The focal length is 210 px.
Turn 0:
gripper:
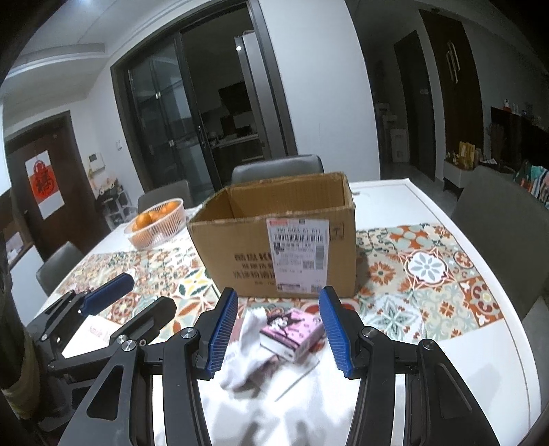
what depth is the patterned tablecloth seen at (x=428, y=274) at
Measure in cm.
Roughly 28.5 centimeters

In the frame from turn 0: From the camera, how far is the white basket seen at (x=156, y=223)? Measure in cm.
Roughly 57.3 centimeters

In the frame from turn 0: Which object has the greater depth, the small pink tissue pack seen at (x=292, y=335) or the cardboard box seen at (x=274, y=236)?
The cardboard box

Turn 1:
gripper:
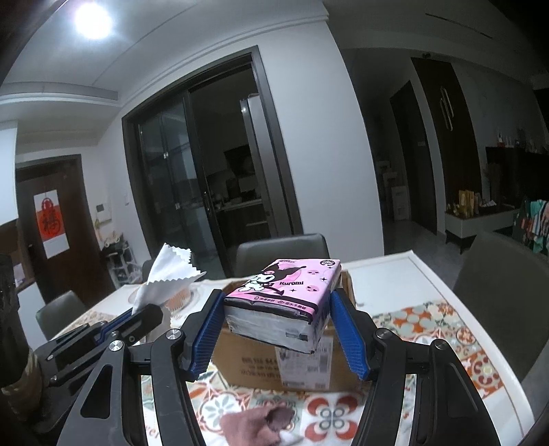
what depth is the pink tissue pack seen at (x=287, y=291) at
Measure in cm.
Roughly 10.6 centimeters

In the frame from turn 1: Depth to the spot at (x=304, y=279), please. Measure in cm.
Roughly 11.7 centimeters

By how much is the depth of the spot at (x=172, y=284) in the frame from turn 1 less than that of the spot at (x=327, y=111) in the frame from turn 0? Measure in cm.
106.7 centimeters

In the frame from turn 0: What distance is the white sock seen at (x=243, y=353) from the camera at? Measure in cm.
Roughly 21.5 centimeters

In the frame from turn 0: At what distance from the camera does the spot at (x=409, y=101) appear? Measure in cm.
Roughly 226.7 centimeters

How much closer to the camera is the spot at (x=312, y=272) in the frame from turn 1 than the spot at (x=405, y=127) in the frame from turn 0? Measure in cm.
253.1 centimeters

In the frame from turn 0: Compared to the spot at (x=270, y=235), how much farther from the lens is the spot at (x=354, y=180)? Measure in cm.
Roughly 118.4 centimeters

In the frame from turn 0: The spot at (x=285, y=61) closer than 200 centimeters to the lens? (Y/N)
Y

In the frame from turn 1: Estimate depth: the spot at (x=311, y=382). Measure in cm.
Roughly 25.5 centimeters

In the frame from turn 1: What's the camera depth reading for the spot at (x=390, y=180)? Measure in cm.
Roughly 315.0 centimeters

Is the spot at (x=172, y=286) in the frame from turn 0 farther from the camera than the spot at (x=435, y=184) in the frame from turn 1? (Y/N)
N

